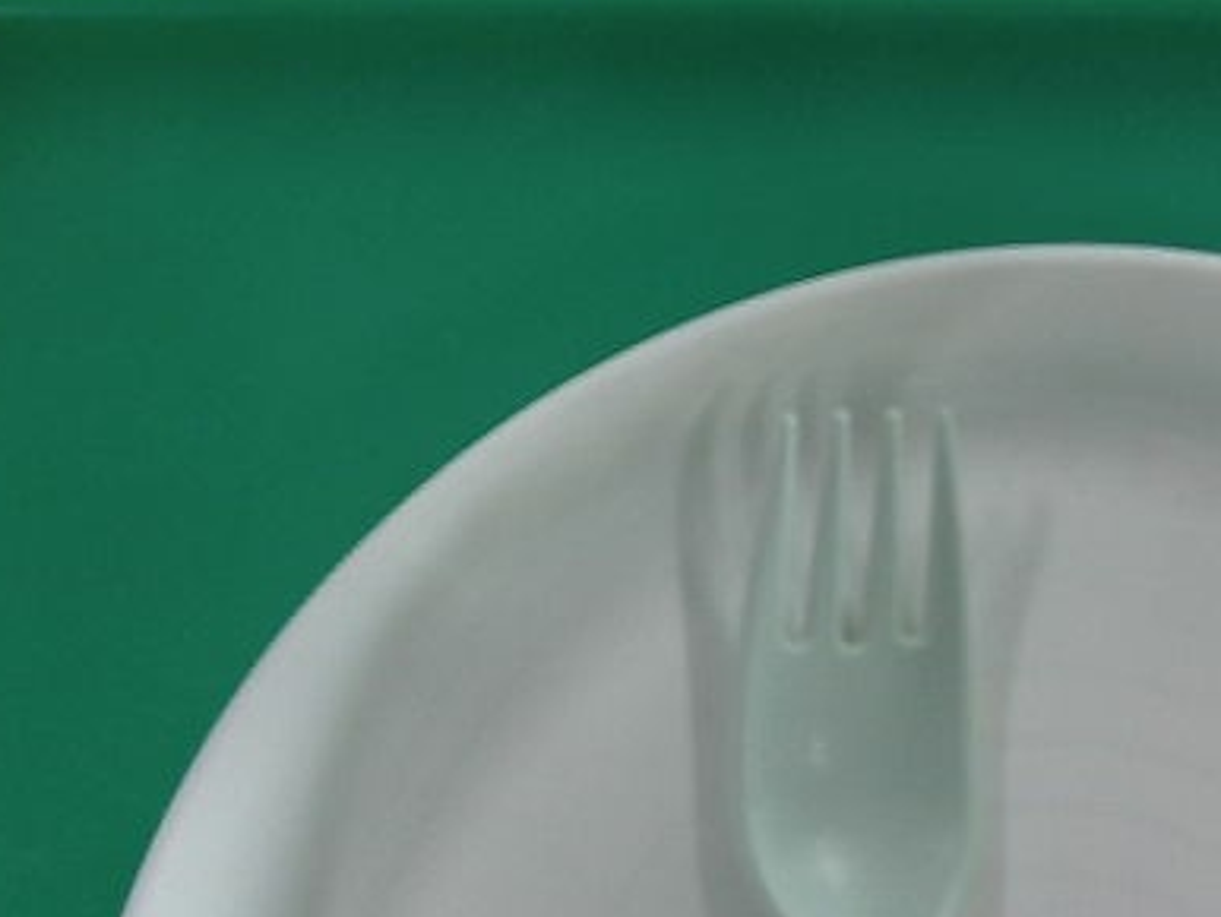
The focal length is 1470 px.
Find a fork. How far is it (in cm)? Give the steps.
Pixel: (852, 732)
Edges: (744, 822), (972, 813)
Apparent size = sqrt((972 - 744)^2 + (822 - 813)^2) = 228 px
True size: about 2.3 cm
Depth = focal length * true size / apparent size = 1470 * 2.3 / 228 = 14.8 cm
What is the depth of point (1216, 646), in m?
0.151
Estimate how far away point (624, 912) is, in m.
0.149
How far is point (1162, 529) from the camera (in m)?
0.151
